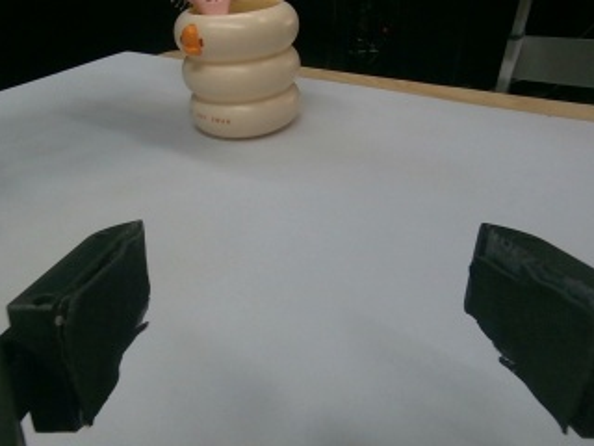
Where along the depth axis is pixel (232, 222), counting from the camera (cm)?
That's 25.5 centimeters.
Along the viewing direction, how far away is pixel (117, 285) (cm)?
The camera is 7.4 centimeters from pixel (117, 285).
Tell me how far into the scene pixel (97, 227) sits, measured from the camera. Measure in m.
It's roughly 0.255 meters from the lens.
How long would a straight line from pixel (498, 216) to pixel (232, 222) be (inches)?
~6.3 inches
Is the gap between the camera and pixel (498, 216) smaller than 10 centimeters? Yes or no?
No.
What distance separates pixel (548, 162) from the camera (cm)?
Roughly 29.9 centimeters from the viewpoint.
